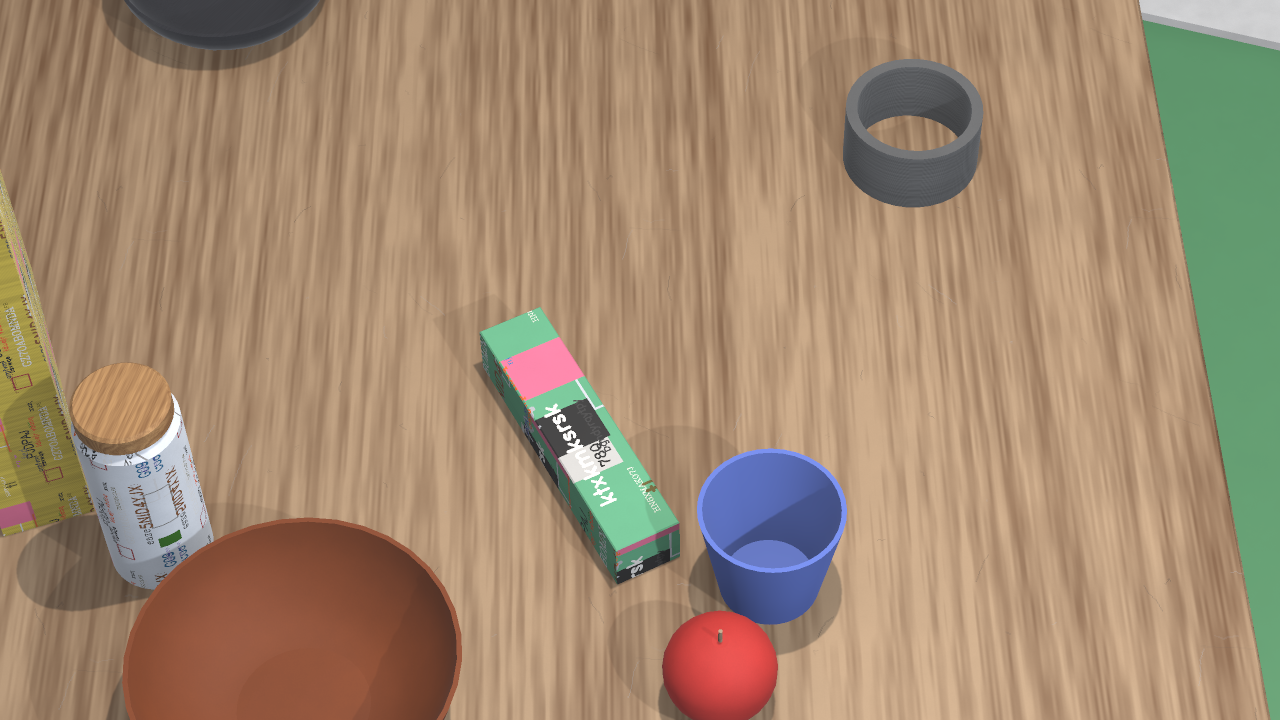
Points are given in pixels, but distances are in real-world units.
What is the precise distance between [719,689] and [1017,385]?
319 mm

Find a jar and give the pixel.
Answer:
(139, 471)

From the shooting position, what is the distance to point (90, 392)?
4.834ft

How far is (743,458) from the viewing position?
153.4cm

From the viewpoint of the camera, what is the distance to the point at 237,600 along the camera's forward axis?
154.3 centimetres

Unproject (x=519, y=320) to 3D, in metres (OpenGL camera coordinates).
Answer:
(-0.076, 0.025, -1.648)

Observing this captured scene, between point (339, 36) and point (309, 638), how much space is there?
501 mm

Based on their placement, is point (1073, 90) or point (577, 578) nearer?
point (577, 578)

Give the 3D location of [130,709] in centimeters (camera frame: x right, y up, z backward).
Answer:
(-28.4, -19.5, -145.9)

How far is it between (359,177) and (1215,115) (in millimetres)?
1291

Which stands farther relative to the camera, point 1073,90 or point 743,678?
point 1073,90

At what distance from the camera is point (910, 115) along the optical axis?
5.904ft

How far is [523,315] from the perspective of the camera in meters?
1.650

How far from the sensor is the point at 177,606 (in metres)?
1.521

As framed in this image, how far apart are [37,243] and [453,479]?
34.6 centimetres

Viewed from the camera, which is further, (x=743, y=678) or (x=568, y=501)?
(x=568, y=501)

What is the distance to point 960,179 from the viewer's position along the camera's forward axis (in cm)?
174.4

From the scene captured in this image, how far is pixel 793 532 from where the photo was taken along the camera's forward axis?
1574mm
